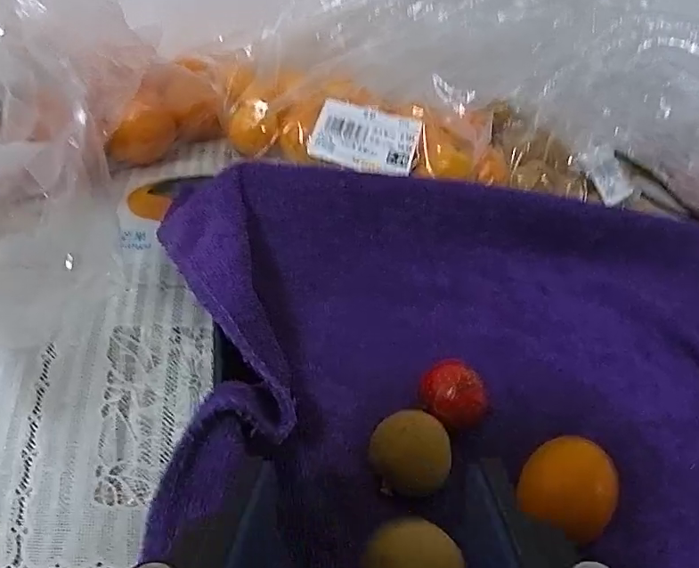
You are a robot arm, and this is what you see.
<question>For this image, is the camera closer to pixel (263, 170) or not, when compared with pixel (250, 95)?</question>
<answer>yes</answer>
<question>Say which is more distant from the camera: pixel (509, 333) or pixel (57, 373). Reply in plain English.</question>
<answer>Pixel (509, 333) sits farther back.</answer>
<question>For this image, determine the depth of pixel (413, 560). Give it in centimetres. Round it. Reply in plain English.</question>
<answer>I'd say 12 cm.</answer>
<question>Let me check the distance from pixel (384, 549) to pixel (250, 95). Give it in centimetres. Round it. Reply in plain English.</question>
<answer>The distance is about 26 cm.</answer>
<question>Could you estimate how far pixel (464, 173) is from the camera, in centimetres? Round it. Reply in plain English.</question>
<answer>Maybe 29 cm.</answer>
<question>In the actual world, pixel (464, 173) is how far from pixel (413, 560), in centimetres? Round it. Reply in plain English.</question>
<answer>Approximately 22 cm.</answer>
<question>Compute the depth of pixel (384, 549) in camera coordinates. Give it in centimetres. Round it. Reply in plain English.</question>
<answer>Maybe 12 cm.</answer>
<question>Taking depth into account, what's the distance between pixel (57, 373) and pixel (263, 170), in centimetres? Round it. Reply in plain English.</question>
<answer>They're about 12 cm apart.</answer>
